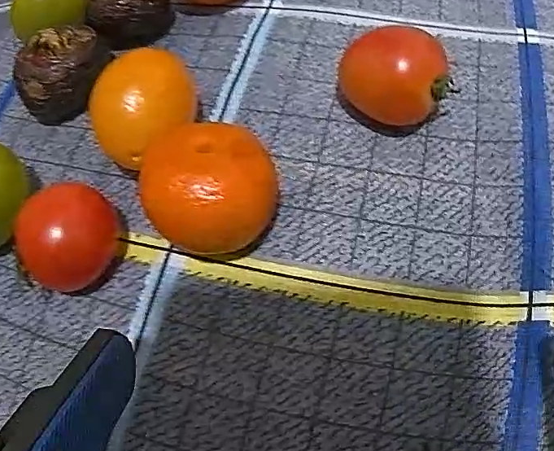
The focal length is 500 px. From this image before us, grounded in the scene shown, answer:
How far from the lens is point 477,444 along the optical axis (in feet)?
0.353

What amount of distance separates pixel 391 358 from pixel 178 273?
0.065m

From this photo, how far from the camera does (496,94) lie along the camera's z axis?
152 mm

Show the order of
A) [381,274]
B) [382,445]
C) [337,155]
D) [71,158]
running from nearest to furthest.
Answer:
[382,445], [381,274], [337,155], [71,158]

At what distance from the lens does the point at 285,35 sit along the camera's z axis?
183 mm

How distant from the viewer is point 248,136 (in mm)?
135

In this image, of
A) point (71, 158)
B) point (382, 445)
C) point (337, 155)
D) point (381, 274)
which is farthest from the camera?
point (71, 158)

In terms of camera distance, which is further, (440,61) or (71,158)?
(71,158)

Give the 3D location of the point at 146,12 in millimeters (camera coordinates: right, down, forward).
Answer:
(-54, -82, 180)

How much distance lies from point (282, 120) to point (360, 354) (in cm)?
8.1

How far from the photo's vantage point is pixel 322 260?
0.455 feet

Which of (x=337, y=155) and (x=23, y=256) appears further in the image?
(x=337, y=155)

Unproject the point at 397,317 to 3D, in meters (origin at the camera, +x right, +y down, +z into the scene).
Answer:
(0.031, 0.024, 0.127)

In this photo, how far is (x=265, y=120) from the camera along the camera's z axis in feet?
0.541

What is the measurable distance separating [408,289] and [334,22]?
11.0cm

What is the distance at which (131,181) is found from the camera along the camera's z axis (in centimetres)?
16.5

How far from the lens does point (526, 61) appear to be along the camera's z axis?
0.514 feet

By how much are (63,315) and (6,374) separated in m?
0.030

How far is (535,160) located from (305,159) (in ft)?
0.238

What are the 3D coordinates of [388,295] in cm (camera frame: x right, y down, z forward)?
(2.9, 1.9, 13.0)

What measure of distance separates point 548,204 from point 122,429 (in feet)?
0.454

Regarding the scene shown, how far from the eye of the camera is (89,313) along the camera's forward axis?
0.145 m

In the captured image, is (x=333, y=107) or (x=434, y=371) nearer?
(x=434, y=371)
